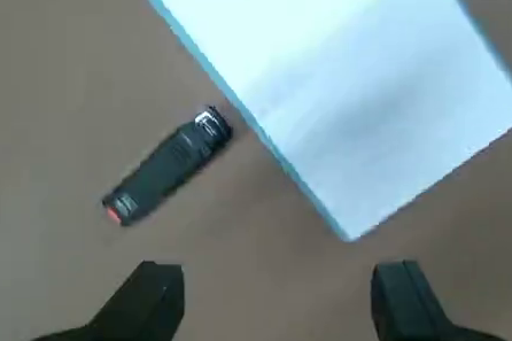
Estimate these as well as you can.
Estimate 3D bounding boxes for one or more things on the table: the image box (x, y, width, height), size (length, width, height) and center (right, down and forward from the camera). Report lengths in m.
- black flashlight: [102, 107, 130, 119]; [0.120, 0.035, 0.080]; [-0.076, -0.002, 0.399] m

